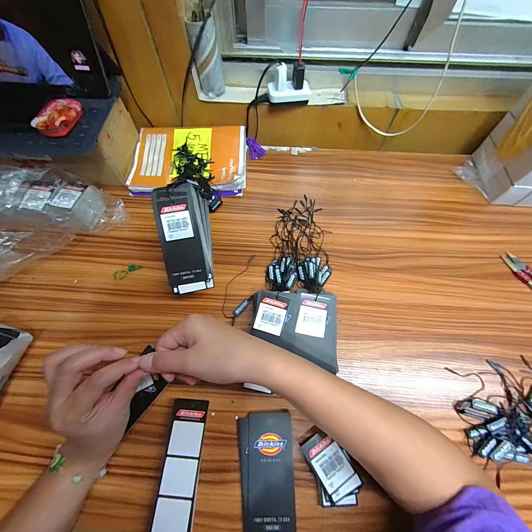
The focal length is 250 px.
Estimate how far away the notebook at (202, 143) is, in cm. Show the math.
Opposite edges: (133, 160), (246, 163)
Actual size ~ 20.9 cm
Size in the image = sqrt((246 - 133)**2 + (163 - 160)**2) = 113 px
Depth = focal length * actual size / size in the image = 250 * 20.9 / 113 = 46.2 cm
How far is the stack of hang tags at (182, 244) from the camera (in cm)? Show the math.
Opposite edges: (178, 184), (199, 290)
Actual size ~ 14.9 cm
Size in the image = sqrt((199 - 178)**2 + (290 - 184)**2) = 108 px
Depth = focal length * actual size / size in the image = 250 * 14.9 / 108 = 34.5 cm
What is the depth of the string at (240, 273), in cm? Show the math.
Opposite edges: (254, 254), (233, 325)
Actual size ~ 10.9 cm
Size in the image = sqrt((254 - 233)**2 + (325 - 254)**2) = 74 px
Depth = focal length * actual size / size in the image = 250 * 10.9 / 74 = 36.8 cm
